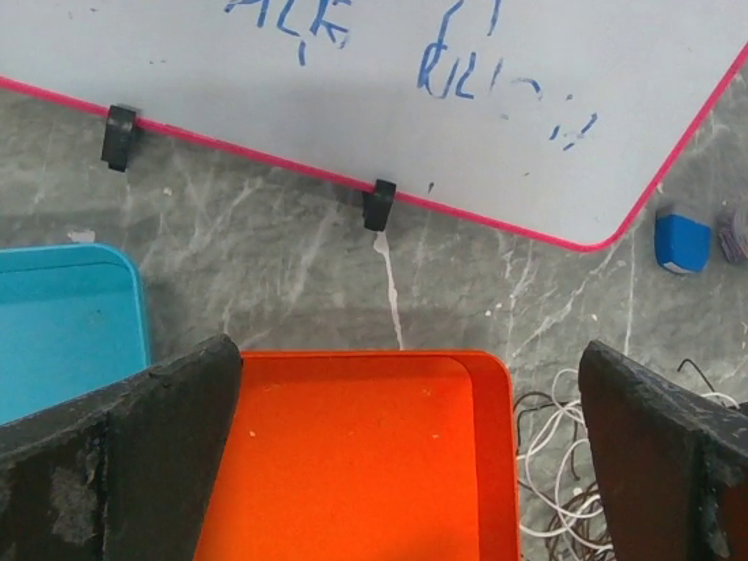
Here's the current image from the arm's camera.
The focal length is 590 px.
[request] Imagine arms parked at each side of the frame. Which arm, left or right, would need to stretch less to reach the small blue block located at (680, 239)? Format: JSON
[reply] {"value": "right"}
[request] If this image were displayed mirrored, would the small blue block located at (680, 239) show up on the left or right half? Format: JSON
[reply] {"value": "left"}
